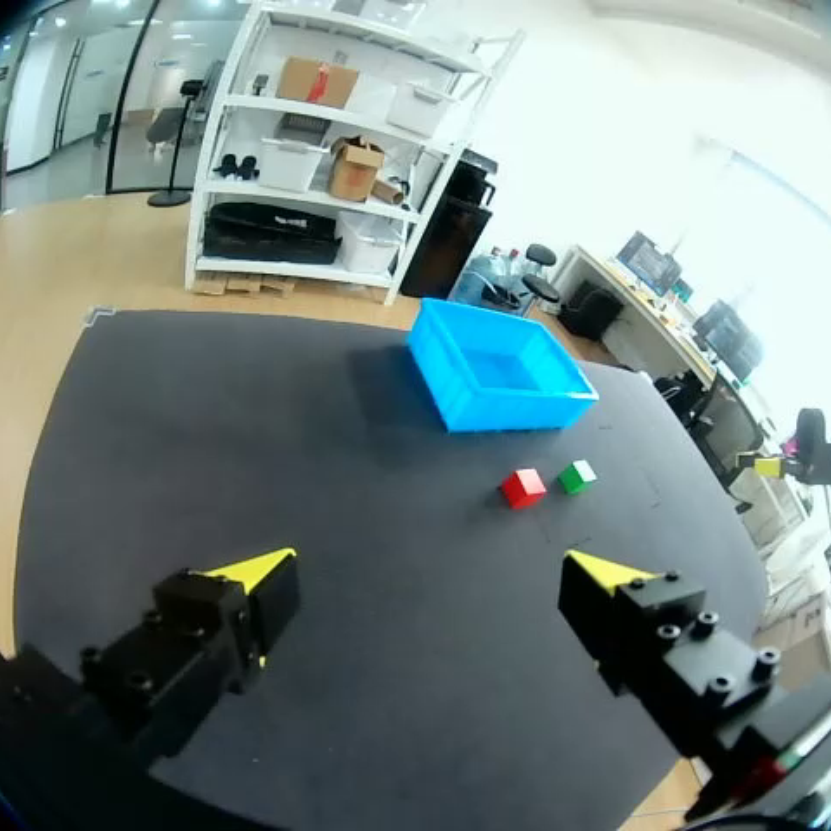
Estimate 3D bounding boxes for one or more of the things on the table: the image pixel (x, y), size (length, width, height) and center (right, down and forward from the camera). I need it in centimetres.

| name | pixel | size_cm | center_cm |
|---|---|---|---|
| red cube | [521, 489] | [3.4, 2.9, 2.8] | [11.0, 7.9, 36.3] |

